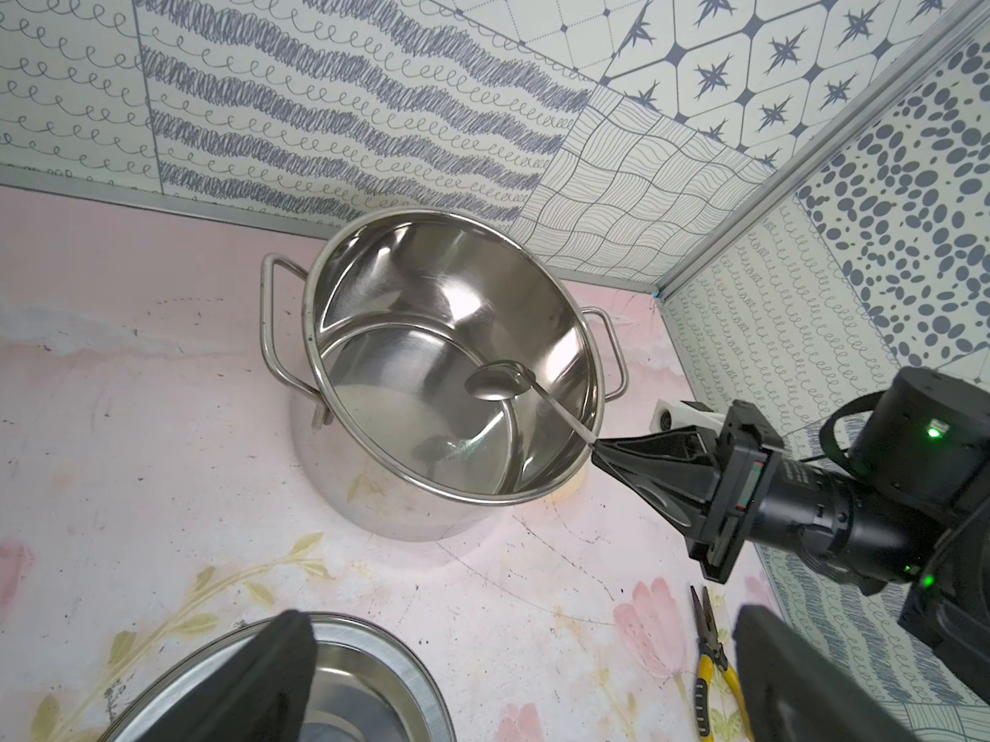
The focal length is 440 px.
The thin handle at (271, 260) sits 12 in from the gripper's fingertips.
